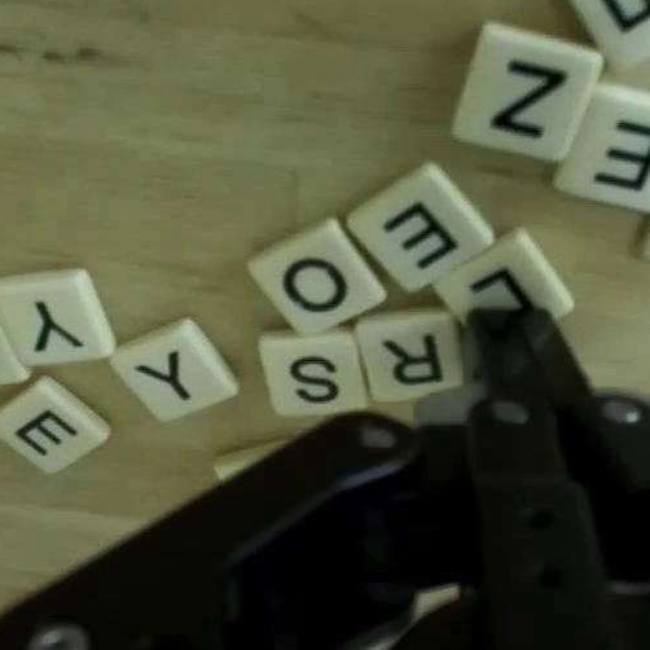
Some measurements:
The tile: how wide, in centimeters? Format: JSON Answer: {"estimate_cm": 2}
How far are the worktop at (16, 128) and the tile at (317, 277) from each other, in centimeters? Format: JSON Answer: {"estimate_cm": 6}
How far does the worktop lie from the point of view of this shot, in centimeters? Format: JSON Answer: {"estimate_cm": 16}
